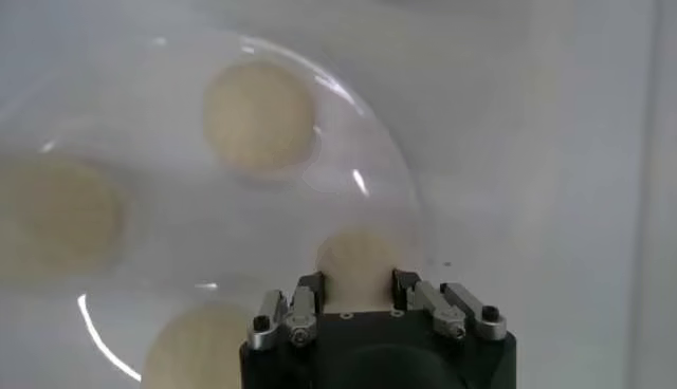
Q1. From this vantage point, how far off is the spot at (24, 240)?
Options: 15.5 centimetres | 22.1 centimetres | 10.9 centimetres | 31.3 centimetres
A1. 22.1 centimetres

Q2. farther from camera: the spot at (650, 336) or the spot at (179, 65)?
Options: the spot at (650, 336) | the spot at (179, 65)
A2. the spot at (650, 336)

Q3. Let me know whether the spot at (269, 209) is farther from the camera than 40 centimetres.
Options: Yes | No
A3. No

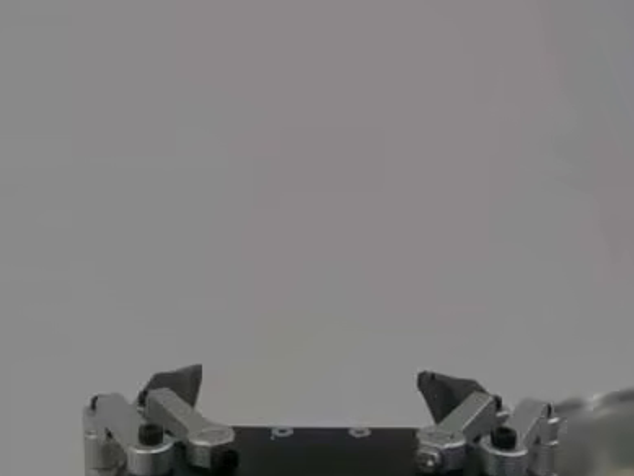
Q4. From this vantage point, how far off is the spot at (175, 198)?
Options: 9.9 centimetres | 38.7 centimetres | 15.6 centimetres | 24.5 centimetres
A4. 38.7 centimetres

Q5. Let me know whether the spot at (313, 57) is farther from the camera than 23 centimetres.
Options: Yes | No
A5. Yes

